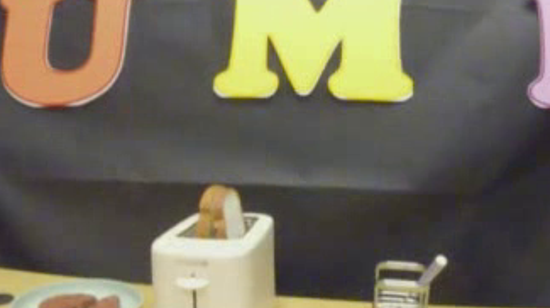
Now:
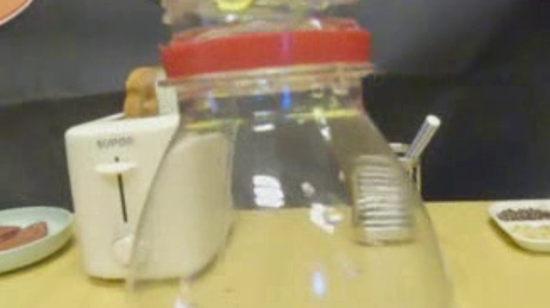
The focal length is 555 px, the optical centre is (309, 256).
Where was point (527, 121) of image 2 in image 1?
[535, 232]
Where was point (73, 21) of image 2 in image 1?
[146, 110]
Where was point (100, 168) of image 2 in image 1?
[180, 282]
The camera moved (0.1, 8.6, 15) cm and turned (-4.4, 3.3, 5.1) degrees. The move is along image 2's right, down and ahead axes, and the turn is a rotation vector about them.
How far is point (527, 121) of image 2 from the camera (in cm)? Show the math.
In image 1: (535, 232)
Lens distortion: too large to triangulate
Depth by eye ~ 77.2 cm
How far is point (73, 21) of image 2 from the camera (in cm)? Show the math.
In image 1: (146, 110)
Lens distortion: too large to triangulate
Depth by eye ~ 75.3 cm
